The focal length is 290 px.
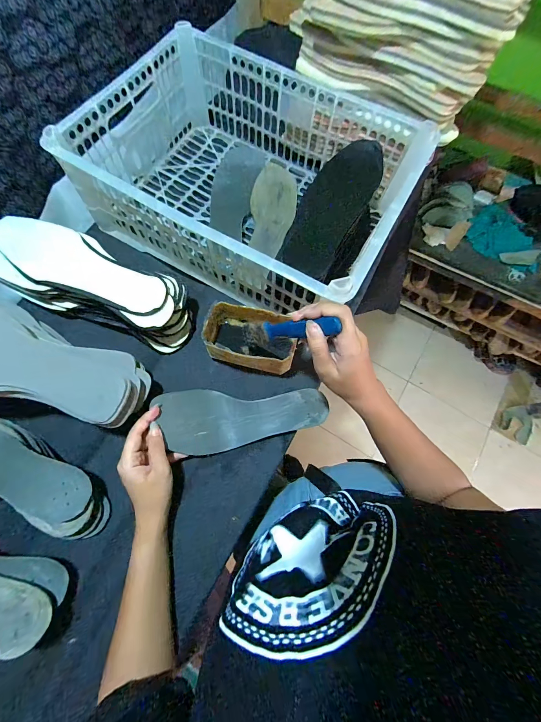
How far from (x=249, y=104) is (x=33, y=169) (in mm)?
404

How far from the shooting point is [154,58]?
0.430 m

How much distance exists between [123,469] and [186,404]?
0.104 meters

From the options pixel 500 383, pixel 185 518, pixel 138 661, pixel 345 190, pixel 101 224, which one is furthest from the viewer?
pixel 500 383

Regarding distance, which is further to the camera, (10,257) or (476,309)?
(476,309)

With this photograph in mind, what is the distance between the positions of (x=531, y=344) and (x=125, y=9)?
141.6 cm

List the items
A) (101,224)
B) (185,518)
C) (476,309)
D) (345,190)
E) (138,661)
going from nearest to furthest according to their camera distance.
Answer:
(138,661), (185,518), (345,190), (101,224), (476,309)

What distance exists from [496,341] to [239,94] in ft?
3.979

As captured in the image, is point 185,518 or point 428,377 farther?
point 428,377

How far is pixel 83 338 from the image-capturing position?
0.453m

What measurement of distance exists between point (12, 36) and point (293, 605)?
80.8cm

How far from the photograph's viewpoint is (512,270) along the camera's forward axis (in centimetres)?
79.1

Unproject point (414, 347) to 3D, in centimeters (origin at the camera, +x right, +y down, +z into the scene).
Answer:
(74.9, -7.0, 148.8)

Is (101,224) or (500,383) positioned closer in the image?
(101,224)

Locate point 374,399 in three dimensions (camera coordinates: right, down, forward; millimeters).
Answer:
(114, 42, 314)

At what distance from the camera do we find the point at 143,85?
0.431 m

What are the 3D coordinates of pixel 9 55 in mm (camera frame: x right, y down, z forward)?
(-396, -463, 434)

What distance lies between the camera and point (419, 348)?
1.476 meters

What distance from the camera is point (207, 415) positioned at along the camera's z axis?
0.391 m

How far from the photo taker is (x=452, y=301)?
1014 millimetres

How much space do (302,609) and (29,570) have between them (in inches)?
12.44

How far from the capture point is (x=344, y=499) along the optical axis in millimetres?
334

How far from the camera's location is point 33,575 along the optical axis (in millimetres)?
315
